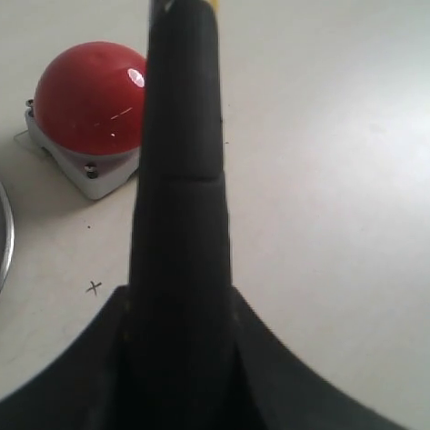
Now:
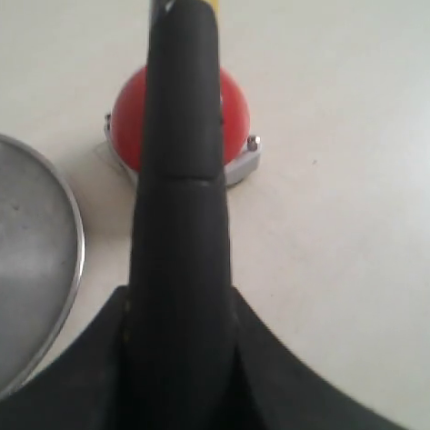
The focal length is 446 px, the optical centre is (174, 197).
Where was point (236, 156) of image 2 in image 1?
hidden
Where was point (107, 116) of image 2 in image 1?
[29, 102]
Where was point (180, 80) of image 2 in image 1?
moved
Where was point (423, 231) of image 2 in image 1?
[322, 196]
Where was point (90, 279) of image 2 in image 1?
[19, 260]
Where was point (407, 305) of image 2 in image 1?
[316, 258]
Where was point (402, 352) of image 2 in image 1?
[316, 296]
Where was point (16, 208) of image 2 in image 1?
out of view
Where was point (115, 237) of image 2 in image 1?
[44, 219]
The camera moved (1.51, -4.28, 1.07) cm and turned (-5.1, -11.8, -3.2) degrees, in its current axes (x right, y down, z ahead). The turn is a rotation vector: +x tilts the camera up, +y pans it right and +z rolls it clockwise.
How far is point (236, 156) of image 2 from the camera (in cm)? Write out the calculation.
Match in image 1: hidden, so can't triangulate
Depth ≈ 28.4 cm
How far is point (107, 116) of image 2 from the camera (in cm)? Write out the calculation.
Match in image 1: (29, 102)
Lens distortion: small
Corrected for the turn = (29, 102) rotated by (5.1, 11.8, 3.2) degrees = (130, 59)
Parallax in y = 59 - 116 = -57 px
Pixels from centre = 59 - 197 = -138 px
Depth = (focal length * move down - pixels from centre * move ahead) / parallax = (446 * (-4.28) - (-138) * 1.07) / (-57) = (-1908.88 - (-147.66)) / (-57) = -1761.22 / (-57) = 30.9 cm
